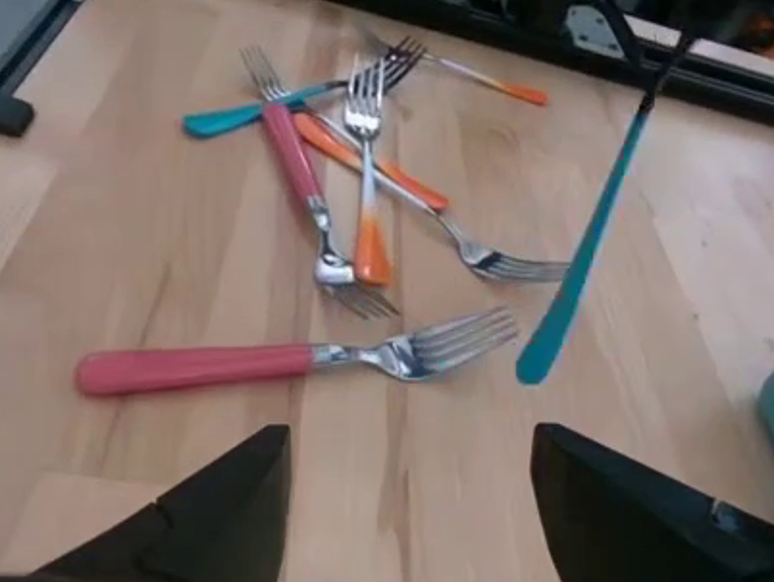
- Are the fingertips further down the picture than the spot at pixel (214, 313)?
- Yes.
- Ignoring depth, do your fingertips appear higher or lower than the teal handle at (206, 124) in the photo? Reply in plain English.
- In the photo, the fingertips appear lower than the teal handle at (206, 124).
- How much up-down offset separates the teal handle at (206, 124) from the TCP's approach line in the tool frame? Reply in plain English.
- 44 millimetres up in the wrist view.
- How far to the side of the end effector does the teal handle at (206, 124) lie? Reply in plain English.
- Roughly 99 millimetres left for the teal handle at (206, 124).
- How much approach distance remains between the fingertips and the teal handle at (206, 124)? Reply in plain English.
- 299 millimetres forward.
